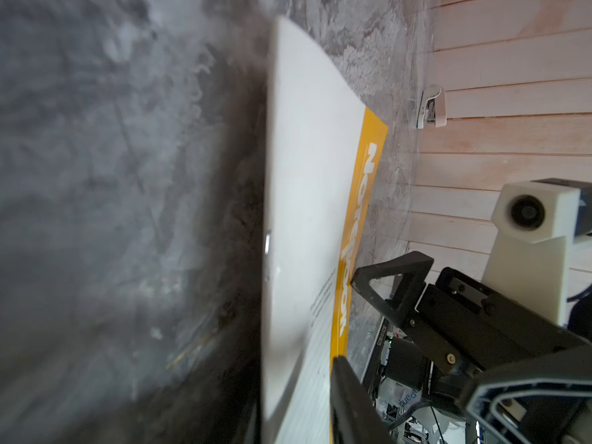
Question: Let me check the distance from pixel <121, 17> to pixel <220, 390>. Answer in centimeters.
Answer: Close to 9.1 cm.

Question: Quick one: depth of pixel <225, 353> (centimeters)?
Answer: The depth is 7.9 cm.

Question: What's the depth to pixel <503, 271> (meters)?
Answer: The camera is 0.177 m from pixel <503, 271>.

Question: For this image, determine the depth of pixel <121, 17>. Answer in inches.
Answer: I'd estimate 1.7 in.

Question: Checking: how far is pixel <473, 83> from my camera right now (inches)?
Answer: About 19.3 in.

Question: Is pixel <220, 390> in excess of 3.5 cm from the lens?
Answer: yes

